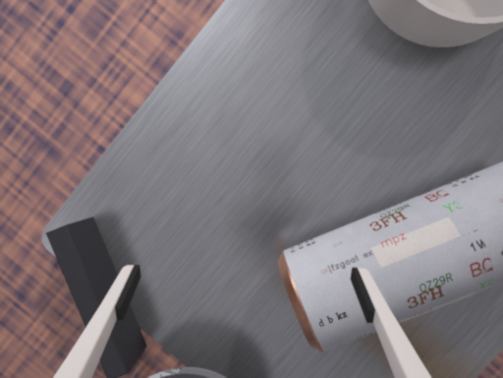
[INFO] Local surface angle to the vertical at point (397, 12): 2 deg
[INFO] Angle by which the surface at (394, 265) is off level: 18 deg
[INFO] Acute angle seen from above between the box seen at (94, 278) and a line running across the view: 68 deg
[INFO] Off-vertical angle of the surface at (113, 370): 90 deg
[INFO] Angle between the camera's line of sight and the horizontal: 85 deg
